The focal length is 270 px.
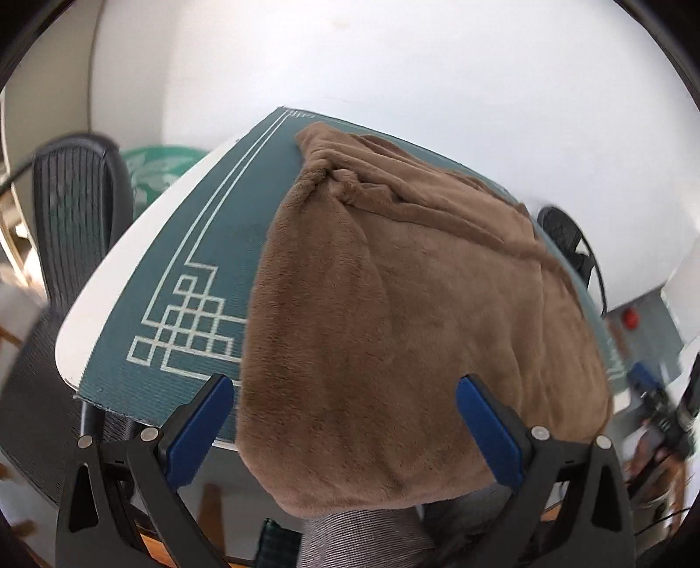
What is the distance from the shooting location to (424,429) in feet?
0.46

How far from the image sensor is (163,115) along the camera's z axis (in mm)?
528

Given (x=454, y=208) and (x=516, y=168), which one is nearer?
(x=454, y=208)

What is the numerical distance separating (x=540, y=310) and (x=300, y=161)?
375mm

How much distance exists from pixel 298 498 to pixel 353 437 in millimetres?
45

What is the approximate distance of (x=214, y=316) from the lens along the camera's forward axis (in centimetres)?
15.7

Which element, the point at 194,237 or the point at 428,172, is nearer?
the point at 194,237

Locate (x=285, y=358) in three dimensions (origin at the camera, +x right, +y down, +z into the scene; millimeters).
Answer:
(-34, 35, 145)

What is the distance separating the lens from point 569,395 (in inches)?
7.73

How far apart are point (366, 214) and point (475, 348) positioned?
0.559ft

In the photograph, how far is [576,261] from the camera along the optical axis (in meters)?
0.75

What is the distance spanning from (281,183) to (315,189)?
6.0 cm

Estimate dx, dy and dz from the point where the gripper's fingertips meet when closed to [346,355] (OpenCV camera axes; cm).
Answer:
(0.0, 0.1, 3.1)

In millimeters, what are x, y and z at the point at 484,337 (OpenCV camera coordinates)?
(115, 35, 203)

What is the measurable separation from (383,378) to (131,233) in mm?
233

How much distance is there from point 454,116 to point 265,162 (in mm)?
615

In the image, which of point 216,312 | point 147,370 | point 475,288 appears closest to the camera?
point 147,370

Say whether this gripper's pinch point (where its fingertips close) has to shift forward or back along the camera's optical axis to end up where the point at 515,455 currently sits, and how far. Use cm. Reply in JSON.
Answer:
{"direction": "back", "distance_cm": 7.4}

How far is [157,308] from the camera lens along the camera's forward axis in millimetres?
144

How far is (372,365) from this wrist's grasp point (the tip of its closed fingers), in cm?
3.7

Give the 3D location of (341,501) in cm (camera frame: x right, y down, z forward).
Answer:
(-0.3, 10.6, 11.0)

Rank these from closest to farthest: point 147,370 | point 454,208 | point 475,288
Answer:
point 147,370 → point 475,288 → point 454,208

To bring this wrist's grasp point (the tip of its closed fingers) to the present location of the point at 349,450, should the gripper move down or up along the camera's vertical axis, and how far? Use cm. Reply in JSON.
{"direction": "down", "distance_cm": 4.5}

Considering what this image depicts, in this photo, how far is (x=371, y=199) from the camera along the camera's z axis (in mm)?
272

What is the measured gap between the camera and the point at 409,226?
0.29 m

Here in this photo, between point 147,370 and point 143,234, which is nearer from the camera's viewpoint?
point 147,370

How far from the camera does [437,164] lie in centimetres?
60.7
